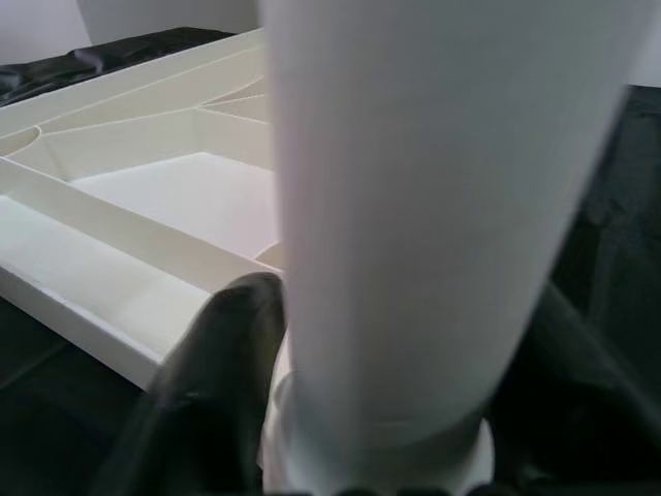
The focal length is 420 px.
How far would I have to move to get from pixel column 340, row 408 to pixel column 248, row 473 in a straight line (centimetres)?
Somewhere around 1.6 centimetres.
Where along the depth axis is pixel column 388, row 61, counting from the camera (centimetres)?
About 4.8 centimetres from the camera.
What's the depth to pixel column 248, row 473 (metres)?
0.060 metres, roughly.
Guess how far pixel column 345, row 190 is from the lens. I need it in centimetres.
Somewhere near 5.8 centimetres.
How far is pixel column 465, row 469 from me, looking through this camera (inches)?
Pixel column 465, row 469 sits about 2.6 inches away.
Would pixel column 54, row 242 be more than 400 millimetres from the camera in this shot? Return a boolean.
false
